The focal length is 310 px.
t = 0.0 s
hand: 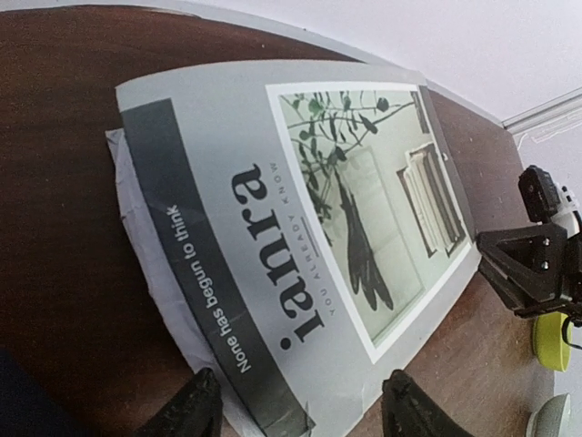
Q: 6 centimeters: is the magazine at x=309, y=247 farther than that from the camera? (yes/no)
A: yes
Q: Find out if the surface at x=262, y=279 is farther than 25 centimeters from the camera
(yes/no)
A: no
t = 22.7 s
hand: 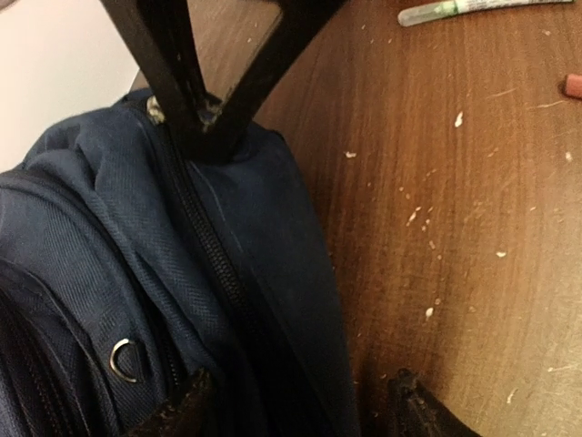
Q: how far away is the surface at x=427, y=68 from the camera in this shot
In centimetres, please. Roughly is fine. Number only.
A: 16
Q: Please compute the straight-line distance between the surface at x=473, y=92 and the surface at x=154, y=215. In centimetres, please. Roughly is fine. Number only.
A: 17
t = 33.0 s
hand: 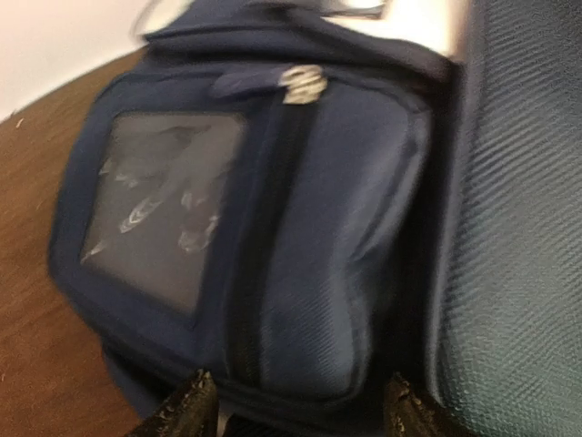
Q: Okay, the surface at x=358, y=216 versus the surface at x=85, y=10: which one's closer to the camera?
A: surface at x=358, y=216
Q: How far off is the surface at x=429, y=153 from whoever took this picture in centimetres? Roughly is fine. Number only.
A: 8
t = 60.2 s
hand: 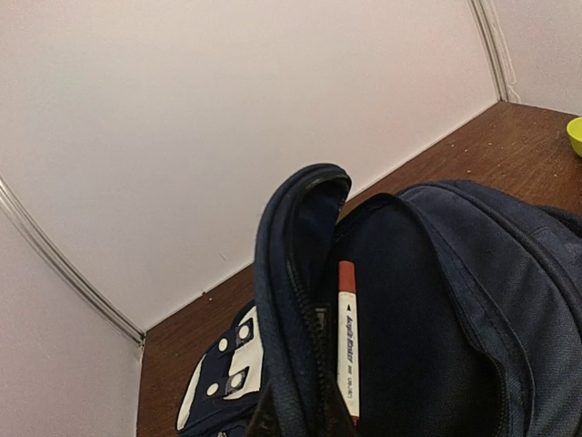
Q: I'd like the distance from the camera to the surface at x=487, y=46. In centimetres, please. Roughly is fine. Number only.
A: 63
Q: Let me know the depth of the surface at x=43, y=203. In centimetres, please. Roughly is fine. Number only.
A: 50
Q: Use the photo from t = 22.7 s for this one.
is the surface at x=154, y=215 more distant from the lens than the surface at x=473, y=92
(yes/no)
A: no
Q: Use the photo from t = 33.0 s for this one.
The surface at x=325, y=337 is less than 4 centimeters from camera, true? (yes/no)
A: no
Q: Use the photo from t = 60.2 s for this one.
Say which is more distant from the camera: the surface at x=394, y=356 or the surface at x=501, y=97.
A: surface at x=501, y=97
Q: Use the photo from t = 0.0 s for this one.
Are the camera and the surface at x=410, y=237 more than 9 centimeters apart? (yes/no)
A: yes
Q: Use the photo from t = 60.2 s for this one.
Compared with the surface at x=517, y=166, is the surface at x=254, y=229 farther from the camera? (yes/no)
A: yes
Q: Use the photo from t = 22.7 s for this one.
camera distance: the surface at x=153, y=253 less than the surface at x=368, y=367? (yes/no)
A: yes
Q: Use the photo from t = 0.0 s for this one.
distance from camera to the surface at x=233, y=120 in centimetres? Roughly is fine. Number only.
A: 11
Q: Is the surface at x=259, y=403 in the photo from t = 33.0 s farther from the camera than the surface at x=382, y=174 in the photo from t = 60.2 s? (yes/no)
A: no
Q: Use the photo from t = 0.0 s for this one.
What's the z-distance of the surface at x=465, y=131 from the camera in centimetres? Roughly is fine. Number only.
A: 32
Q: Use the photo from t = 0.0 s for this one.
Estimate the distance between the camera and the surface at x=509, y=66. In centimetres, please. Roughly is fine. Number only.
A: 31
